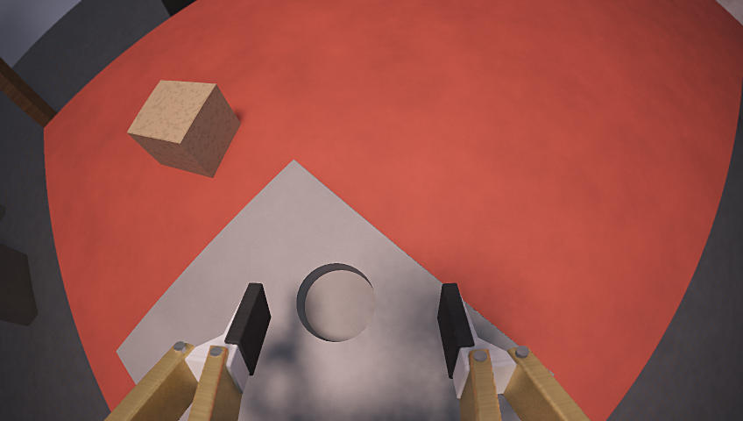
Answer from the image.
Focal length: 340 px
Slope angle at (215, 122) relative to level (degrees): 90
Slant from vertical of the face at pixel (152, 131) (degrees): 90
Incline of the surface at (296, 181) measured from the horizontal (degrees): 0
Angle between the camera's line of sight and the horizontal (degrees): 67
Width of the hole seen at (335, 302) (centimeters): 4.5
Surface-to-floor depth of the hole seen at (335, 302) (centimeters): 1.9
